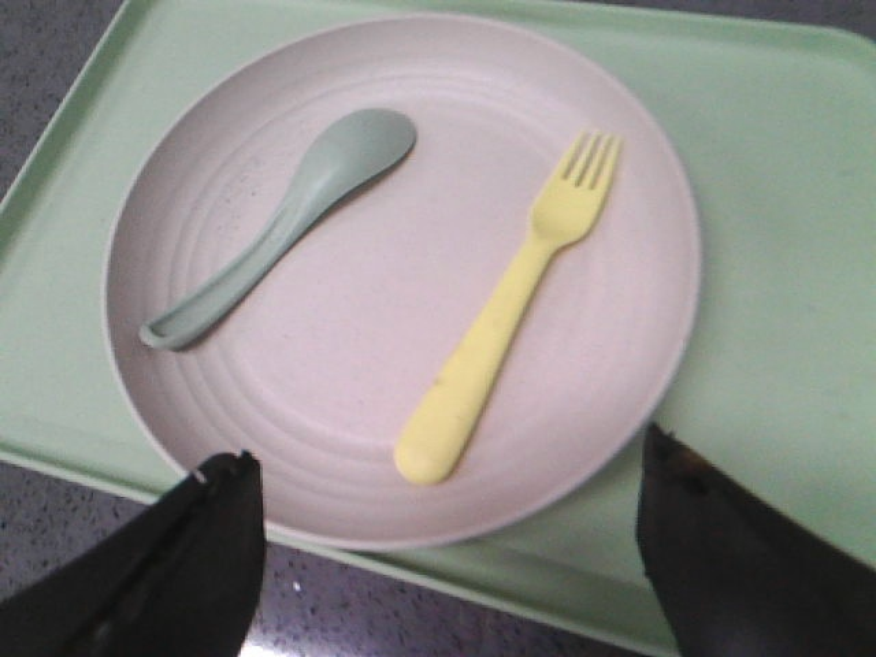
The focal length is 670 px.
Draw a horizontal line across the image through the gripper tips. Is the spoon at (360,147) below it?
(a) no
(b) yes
a

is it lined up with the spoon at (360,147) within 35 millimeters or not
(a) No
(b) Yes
a

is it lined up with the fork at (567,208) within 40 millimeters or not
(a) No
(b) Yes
a

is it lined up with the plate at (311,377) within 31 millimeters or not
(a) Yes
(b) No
b

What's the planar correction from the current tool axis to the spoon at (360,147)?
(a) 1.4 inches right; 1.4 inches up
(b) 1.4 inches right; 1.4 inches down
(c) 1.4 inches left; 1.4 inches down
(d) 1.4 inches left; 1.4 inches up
d

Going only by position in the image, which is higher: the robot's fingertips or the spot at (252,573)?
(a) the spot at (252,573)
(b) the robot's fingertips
b

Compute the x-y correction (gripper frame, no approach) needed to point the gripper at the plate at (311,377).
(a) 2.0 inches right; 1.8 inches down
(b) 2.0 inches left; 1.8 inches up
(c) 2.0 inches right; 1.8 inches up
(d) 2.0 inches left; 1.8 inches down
d

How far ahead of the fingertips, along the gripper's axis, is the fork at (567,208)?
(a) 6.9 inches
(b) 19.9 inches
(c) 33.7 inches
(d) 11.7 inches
a

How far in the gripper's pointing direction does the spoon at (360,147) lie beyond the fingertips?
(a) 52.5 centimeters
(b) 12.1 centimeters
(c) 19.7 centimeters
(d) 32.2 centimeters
c

